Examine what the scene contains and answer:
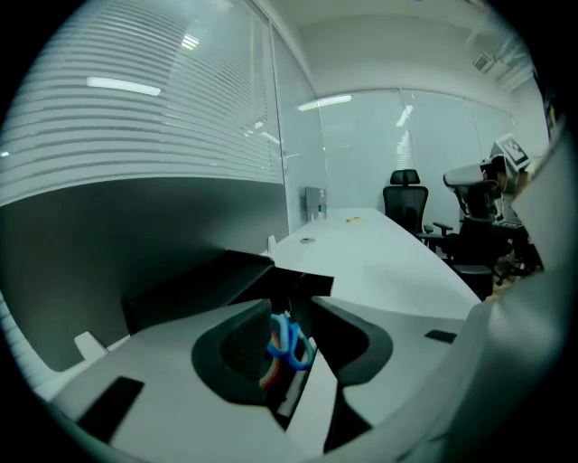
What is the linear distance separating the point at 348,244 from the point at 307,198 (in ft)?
1.566

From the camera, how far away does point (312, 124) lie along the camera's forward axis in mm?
1164

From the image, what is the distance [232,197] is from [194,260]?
0.176m

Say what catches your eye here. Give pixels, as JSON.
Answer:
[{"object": "blue-handled scissors", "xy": [290, 342]}]

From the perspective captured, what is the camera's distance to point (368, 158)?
4.637 feet

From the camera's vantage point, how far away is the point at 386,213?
138.2 cm

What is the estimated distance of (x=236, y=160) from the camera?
0.372 metres

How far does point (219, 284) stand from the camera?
0.194m

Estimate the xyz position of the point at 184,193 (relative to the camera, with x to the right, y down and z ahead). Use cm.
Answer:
(-19.2, -6.6, 21.7)

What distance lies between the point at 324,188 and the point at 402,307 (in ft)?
5.012

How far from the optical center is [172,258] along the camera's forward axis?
19.9cm

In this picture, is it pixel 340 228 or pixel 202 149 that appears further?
pixel 340 228

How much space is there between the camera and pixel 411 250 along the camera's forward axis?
36.1cm

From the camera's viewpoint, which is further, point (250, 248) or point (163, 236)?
point (250, 248)

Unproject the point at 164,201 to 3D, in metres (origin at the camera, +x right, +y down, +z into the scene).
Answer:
(-0.208, -0.046, 0.184)

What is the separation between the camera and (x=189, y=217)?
0.229m

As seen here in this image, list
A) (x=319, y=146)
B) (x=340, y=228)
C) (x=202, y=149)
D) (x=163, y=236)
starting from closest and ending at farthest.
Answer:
(x=163, y=236) → (x=202, y=149) → (x=340, y=228) → (x=319, y=146)

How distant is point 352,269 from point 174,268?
1.298 ft
